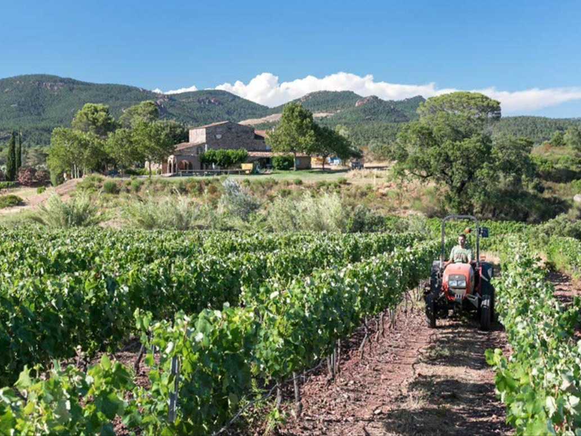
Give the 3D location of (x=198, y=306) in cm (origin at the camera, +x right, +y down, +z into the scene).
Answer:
(-131, 127, 817)

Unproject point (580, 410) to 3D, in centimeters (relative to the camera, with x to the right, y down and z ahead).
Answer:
(183, 121, 359)

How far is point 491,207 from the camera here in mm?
41101

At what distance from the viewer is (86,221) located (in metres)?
25.0

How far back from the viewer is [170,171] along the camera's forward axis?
58.6 m

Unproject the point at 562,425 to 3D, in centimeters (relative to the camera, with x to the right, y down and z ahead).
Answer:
(177, 135, 373)

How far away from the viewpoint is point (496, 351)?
14.7 feet

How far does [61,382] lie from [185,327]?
120cm

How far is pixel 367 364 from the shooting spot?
26.8 feet

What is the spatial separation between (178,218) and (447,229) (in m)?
17.1

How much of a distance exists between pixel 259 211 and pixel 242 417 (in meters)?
24.6

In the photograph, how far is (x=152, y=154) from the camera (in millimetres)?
53212

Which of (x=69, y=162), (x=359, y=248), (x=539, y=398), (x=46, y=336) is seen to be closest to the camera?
(x=539, y=398)

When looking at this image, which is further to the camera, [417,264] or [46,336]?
[417,264]

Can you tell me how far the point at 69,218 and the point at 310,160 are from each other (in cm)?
3940

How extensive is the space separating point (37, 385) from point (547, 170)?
5312 centimetres

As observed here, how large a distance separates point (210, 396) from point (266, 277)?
6.17 metres

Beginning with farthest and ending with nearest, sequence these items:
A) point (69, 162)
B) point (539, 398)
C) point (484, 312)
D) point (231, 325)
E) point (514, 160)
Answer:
point (69, 162)
point (514, 160)
point (484, 312)
point (231, 325)
point (539, 398)

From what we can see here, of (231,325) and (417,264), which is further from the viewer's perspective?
(417,264)

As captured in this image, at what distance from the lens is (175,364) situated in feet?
12.8

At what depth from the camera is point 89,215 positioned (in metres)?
25.3

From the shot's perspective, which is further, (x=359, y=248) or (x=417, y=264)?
(x=359, y=248)

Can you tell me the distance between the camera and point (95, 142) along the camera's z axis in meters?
55.2
